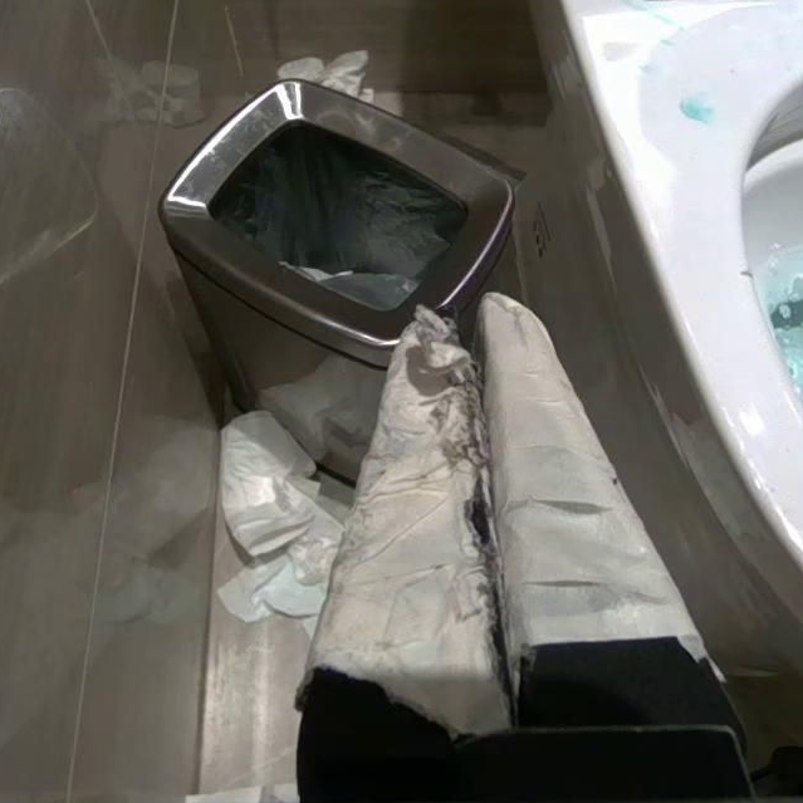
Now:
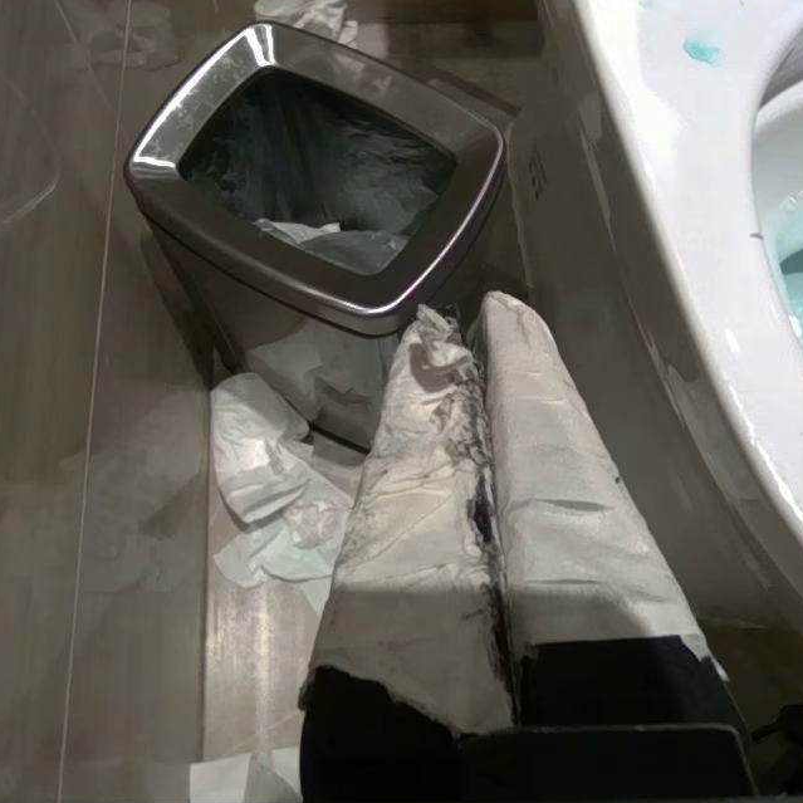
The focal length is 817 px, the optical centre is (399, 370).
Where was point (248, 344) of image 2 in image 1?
[261, 385]
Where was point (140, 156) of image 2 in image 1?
[173, 196]
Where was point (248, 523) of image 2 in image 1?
[253, 557]
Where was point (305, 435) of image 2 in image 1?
[312, 474]
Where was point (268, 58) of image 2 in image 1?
[296, 112]
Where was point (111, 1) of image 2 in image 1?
[146, 63]
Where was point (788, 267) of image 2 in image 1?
[777, 319]
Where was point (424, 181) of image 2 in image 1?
[436, 230]
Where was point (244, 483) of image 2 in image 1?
[251, 517]
